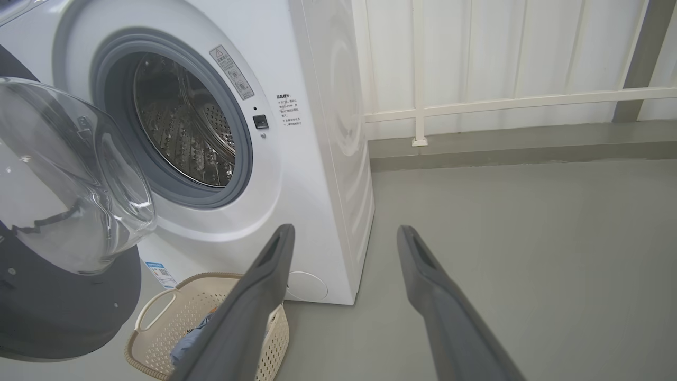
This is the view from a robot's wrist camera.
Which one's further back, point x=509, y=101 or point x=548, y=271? Point x=509, y=101
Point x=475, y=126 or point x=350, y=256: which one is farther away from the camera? Point x=475, y=126
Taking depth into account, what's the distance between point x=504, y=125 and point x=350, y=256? Approx. 1174 mm
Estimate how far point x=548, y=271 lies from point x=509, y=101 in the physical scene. Approx. 836 mm
